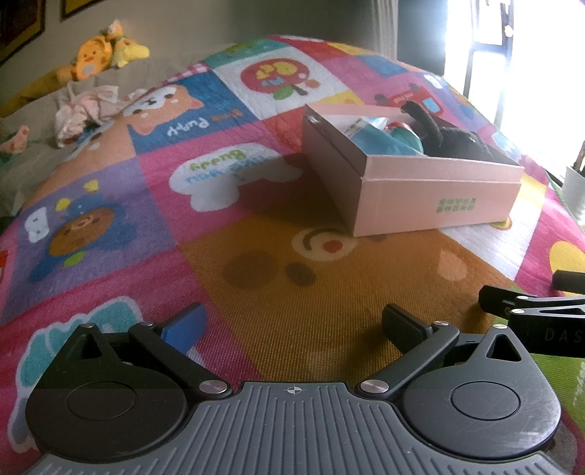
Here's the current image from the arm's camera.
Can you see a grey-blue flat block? no
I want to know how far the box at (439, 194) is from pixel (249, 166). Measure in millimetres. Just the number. 215
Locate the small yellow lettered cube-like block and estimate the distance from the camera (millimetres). not in view
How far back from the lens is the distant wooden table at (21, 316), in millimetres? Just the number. no distant wooden table visible
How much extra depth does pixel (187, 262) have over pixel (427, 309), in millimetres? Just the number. 34
